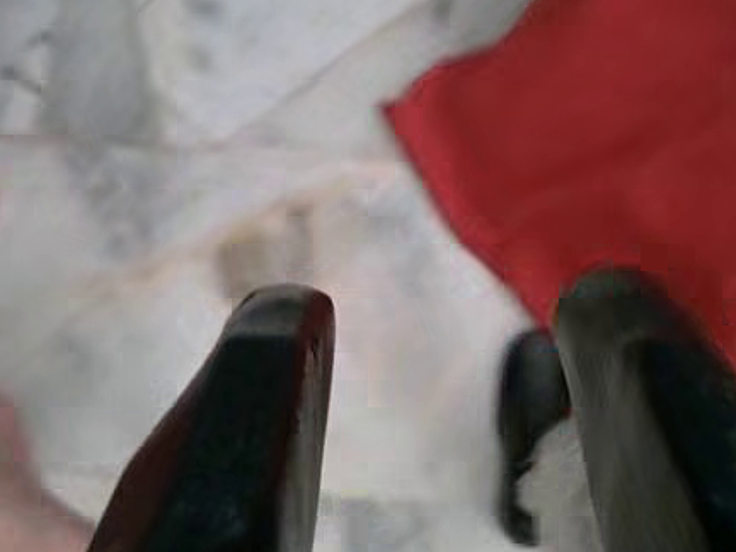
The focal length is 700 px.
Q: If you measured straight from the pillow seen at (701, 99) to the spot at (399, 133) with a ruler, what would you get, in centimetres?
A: 27.8 cm
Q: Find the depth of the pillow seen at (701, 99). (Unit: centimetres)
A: 38.5 cm
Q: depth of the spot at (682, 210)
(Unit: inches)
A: 16.7 in
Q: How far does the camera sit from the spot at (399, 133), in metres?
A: 0.608 m
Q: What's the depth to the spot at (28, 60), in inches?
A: 26.1 in
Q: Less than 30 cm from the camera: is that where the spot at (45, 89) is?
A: No
